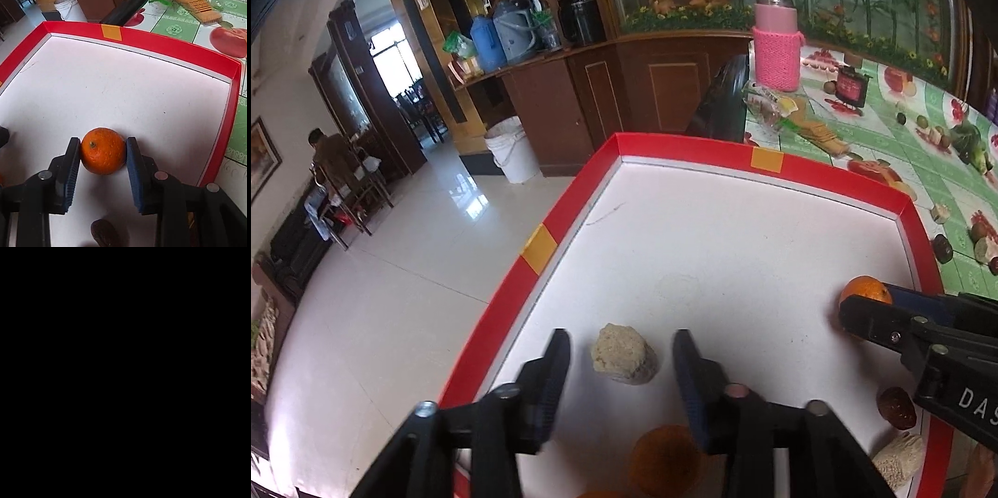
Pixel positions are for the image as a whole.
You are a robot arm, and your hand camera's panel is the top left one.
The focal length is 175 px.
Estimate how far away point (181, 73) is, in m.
0.15
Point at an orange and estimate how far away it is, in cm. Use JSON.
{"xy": [103, 150], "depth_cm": 10.4}
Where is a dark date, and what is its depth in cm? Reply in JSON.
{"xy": [106, 238], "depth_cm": 8.5}
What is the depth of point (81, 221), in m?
0.11
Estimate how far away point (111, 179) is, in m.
0.12
